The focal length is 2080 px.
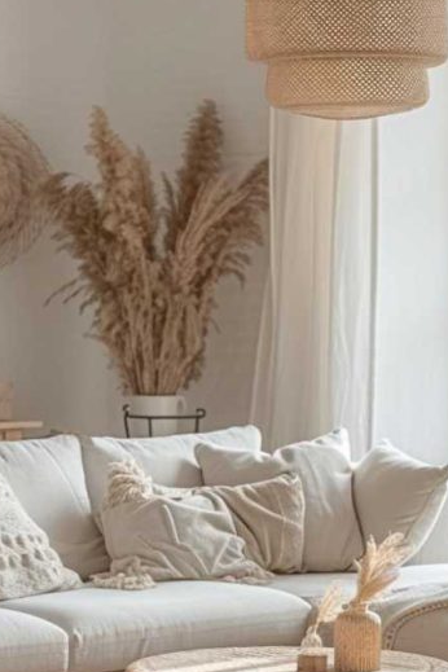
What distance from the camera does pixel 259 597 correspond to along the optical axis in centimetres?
574

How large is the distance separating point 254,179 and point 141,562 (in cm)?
211

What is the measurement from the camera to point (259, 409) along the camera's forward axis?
7.52 meters

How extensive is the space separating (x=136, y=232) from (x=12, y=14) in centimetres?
102

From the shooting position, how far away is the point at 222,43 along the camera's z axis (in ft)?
26.0

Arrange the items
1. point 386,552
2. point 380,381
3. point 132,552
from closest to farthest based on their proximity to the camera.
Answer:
point 386,552
point 132,552
point 380,381

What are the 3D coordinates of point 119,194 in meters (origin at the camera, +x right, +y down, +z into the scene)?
(-0.37, -0.50, 7.48)

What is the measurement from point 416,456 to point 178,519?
1661 millimetres

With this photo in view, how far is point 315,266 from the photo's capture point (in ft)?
24.1

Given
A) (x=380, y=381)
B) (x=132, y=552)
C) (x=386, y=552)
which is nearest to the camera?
(x=386, y=552)

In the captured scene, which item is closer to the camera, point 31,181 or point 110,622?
point 110,622

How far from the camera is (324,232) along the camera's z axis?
24.0 ft

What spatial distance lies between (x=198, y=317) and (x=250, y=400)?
0.48m

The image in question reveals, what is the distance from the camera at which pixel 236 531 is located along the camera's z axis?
6.17m

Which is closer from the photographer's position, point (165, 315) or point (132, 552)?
point (132, 552)

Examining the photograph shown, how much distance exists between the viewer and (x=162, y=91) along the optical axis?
26.5 feet

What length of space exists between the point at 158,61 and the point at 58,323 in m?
1.07

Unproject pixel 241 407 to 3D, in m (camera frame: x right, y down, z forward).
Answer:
(0.07, 0.27, 7.91)

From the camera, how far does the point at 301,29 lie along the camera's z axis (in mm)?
5401

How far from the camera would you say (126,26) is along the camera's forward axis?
26.7ft

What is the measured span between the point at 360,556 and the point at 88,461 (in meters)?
0.88

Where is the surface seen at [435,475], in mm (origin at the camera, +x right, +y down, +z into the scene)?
(647, 426, 6340)

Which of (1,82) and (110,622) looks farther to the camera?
(1,82)
